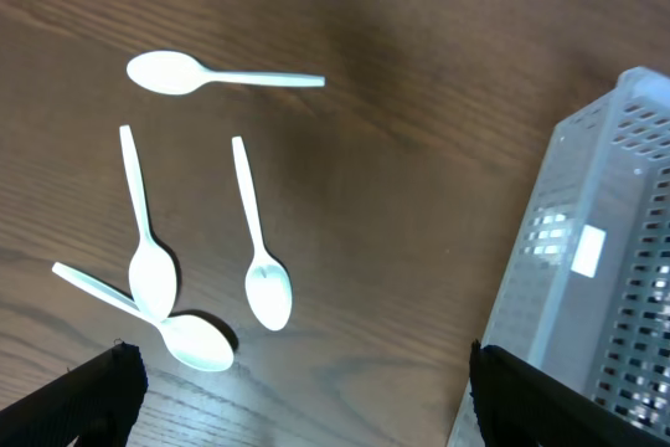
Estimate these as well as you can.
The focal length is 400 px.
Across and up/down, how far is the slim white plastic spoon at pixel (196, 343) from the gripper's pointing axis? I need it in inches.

Move 3.5 inches to the left and 6.4 inches down.

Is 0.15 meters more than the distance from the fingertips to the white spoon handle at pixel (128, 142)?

No.

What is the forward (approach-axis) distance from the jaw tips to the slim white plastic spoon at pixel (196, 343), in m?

0.183 meters more.

